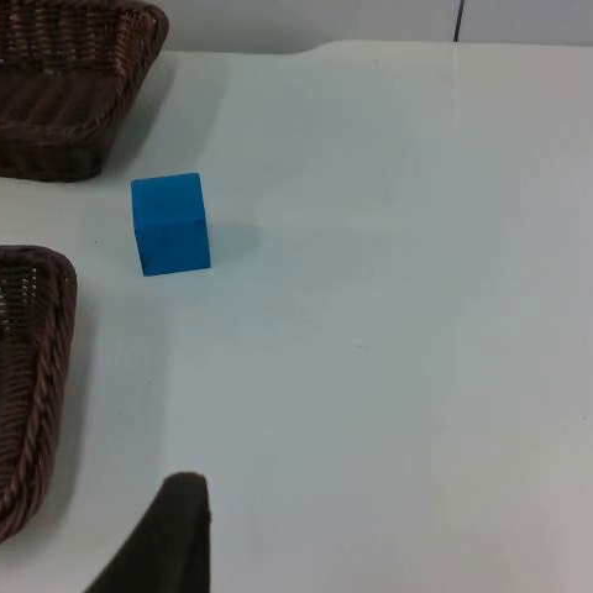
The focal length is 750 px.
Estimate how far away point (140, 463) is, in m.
0.44
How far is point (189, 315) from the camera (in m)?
0.51
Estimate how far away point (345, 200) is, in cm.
57.8
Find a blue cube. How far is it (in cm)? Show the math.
Pixel: (172, 224)
Opposite edges: (164, 177), (176, 271)
Size in pixels = √((176 − 164)² + (271 − 177)²) = 95 px
Actual size ≈ 6.6 cm
Distance from the camera = focal length × actual size / size in pixels = 750 × 6.6 / 95 = 52.1 cm
